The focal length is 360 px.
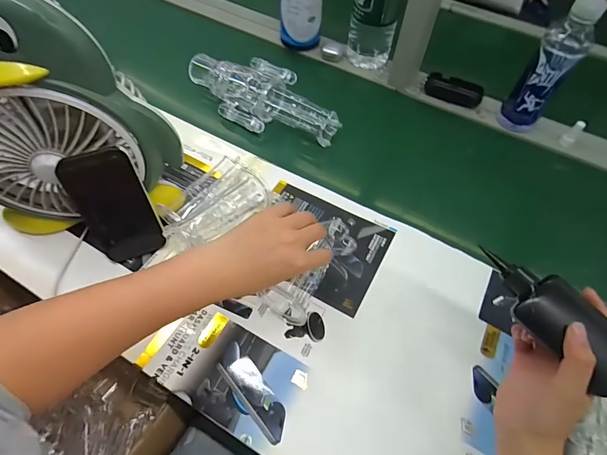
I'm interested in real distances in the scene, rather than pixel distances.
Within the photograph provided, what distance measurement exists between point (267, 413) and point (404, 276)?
0.787 feet

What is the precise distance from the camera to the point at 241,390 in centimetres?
41.4

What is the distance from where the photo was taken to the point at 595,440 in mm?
387

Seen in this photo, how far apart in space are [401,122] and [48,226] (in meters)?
0.708

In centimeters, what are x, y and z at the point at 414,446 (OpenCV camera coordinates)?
(11.9, 23.3, 38.8)

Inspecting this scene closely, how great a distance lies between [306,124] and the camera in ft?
2.021

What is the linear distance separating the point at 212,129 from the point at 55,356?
26.61 inches

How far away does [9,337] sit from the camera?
297 millimetres

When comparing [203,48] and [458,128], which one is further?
[203,48]

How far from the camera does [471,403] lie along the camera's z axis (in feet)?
1.336

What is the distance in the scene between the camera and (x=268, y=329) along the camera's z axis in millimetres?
449

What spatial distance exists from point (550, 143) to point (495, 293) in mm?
392

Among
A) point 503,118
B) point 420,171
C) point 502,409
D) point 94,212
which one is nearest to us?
point 502,409

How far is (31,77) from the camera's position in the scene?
34.9cm

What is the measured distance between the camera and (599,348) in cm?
29.8

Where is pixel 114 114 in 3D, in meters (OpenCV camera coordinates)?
(-0.208, -0.125, 0.399)

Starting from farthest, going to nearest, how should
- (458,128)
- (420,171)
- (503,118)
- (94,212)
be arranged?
(420,171), (458,128), (503,118), (94,212)

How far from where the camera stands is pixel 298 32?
71.9 cm

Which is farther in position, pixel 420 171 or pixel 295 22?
pixel 420 171

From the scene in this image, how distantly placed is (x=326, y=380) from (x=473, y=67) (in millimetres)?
718

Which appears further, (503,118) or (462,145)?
(462,145)

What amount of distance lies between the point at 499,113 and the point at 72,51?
2.229 ft

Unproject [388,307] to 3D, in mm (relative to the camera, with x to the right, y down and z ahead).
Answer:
(110, 103, 463)
